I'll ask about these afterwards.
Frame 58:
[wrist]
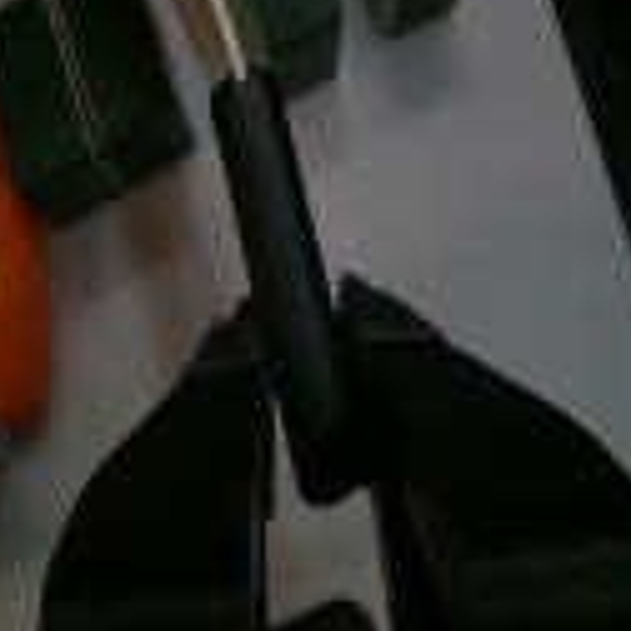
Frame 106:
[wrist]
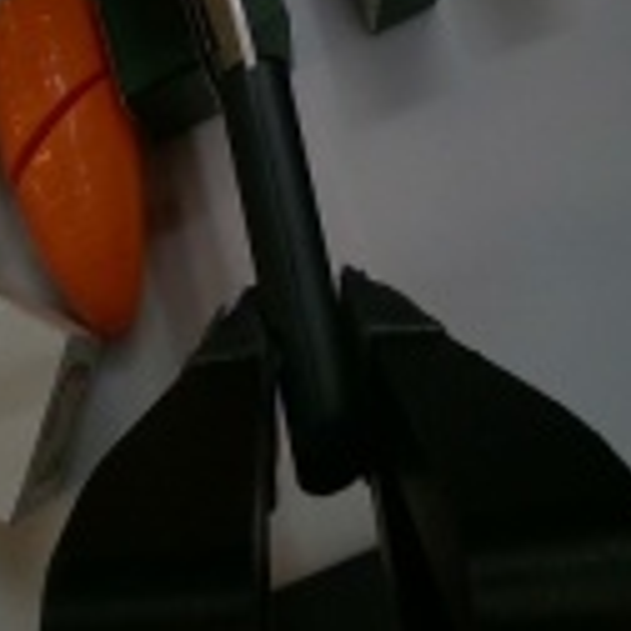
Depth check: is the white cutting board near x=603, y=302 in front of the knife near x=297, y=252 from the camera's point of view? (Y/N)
N

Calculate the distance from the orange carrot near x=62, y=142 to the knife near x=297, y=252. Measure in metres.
0.114

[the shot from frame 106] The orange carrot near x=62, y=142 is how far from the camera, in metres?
0.210

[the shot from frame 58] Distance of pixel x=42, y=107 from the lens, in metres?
0.204

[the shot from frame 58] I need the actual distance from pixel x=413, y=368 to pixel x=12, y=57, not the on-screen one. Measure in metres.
0.148

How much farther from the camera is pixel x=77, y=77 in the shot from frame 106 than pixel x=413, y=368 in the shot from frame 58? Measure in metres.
0.104

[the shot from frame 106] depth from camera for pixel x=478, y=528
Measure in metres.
0.078

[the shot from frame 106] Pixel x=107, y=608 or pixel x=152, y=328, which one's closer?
pixel x=107, y=608

